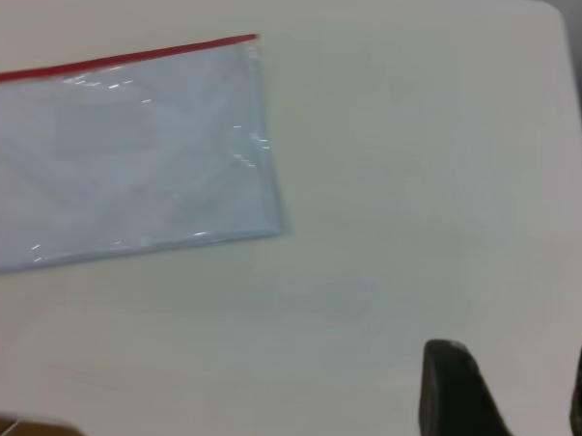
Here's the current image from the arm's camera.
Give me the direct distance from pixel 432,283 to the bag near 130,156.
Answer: about 309 millimetres
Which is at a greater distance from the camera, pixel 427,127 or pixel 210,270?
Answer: pixel 427,127
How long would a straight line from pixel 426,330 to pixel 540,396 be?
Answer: about 100 millimetres
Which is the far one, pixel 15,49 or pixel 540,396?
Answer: pixel 15,49
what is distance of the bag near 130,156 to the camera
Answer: about 572 millimetres
